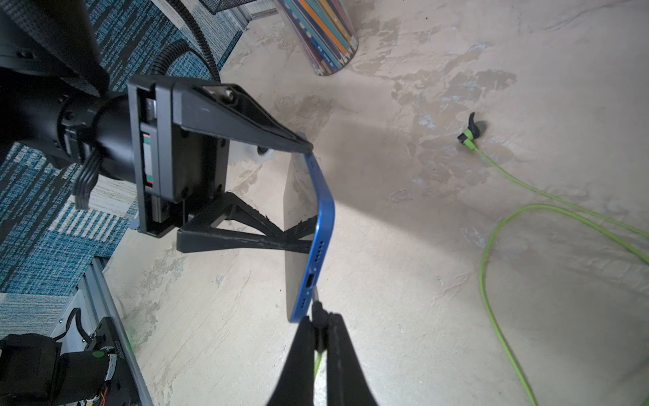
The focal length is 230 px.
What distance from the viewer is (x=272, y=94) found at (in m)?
0.45

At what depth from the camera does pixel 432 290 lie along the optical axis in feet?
0.68

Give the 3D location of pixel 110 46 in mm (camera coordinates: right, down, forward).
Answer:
(-469, -322, 506)

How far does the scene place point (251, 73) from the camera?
52.3 cm

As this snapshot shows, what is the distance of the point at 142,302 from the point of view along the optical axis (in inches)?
16.45

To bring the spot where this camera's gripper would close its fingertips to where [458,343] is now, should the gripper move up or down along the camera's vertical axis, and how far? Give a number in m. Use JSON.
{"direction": "down", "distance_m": 0.058}

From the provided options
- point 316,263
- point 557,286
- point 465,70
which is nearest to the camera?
point 316,263

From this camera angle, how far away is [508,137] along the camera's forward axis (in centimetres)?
22.2

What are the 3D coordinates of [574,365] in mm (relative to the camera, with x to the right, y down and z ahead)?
(173, 104, 154)

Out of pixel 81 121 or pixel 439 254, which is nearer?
pixel 81 121

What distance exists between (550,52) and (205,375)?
0.52 meters

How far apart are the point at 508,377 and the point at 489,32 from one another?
0.33m

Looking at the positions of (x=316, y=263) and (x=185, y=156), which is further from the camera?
(x=185, y=156)

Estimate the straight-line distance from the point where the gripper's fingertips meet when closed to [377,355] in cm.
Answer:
15.1

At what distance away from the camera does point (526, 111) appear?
223 mm

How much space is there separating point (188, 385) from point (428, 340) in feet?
1.02

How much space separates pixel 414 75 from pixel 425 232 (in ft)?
0.65

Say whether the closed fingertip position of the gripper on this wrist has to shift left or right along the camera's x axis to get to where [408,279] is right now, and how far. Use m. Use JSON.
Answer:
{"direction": "right", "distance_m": 0.084}

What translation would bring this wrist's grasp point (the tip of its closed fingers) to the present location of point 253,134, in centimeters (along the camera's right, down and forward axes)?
(-4.3, -9.0, 4.8)

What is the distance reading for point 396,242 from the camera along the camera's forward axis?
239 mm

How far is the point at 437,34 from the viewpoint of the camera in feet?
1.01

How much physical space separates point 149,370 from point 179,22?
0.71 metres

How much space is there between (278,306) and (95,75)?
10.07 inches

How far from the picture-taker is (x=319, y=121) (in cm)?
35.8

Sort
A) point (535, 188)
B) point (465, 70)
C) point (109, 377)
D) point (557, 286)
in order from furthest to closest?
point (109, 377)
point (465, 70)
point (535, 188)
point (557, 286)

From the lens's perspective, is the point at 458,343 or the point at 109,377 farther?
the point at 109,377

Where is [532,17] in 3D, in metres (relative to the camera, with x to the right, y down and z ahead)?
(0.235, -0.190, 0.252)
